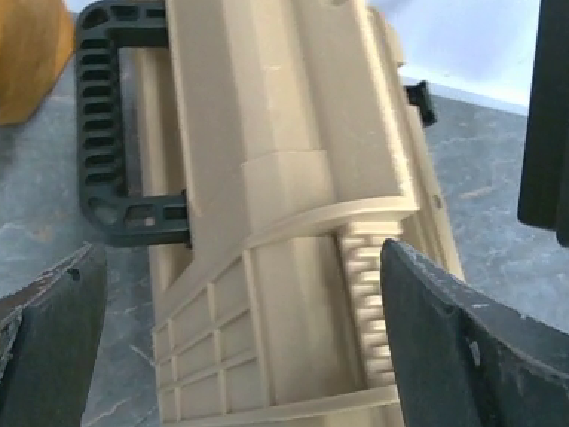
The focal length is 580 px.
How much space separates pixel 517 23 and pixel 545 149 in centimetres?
51.9

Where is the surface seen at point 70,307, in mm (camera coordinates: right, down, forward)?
(-44, 19, 117)

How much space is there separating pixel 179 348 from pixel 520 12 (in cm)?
69.2

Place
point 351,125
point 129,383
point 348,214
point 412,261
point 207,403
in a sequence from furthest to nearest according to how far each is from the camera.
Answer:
point 129,383 > point 207,403 > point 351,125 > point 348,214 > point 412,261

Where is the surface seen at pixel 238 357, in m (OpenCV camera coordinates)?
(-0.017, 0.051, 0.210)

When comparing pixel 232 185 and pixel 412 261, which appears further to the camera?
pixel 232 185

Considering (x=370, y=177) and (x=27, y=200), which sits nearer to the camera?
(x=370, y=177)

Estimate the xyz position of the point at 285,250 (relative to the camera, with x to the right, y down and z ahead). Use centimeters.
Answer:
(0.0, 1.2, 19.3)

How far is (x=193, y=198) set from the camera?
0.27 metres

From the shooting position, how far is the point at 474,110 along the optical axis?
920 mm

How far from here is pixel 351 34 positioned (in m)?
0.21

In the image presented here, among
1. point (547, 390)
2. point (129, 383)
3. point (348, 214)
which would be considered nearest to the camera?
point (547, 390)

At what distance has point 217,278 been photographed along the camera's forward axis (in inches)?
9.19

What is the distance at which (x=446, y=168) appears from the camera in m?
0.84

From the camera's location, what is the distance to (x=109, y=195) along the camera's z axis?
0.913 feet

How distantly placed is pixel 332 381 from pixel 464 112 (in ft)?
2.62

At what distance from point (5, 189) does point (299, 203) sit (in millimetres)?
433

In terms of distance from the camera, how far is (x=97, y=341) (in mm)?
138

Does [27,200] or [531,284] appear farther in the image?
[531,284]

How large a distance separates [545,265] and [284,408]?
784 millimetres

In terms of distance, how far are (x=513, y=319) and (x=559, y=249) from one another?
883 millimetres

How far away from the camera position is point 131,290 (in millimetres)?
562

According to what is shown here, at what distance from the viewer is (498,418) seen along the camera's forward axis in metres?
0.08
